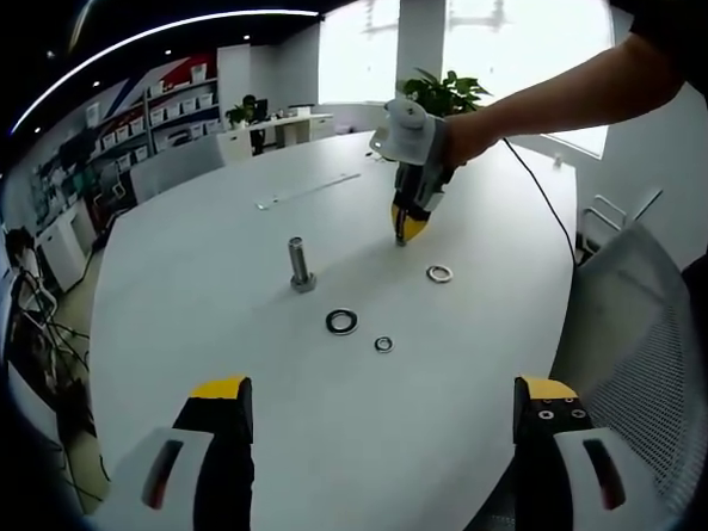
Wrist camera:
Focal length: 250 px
- please estimate depth for the spot at column 337, row 158
1) 33.1 inches 2) 19.2 inches
- 1)
- Along the viewing direction, how far away is the spot at column 572, row 254?
1) 50.8 inches 2) 7.4 inches 3) 14.1 inches 4) 26.7 inches
- 3)
- the depth at the spot at column 208, row 160?
1) 35.2 inches 2) 17.5 inches
- 1)
- Can you tell how much farther the camera is from the spot at column 226, row 240 than from the spot at column 251, row 322?
1) 8.9 inches 2) 2.6 inches 3) 3.9 inches 4) 5.9 inches
- 4)
- How far back from the lens is the spot at column 504, row 147?
1) 32.8 inches 2) 52.4 inches
- 2)
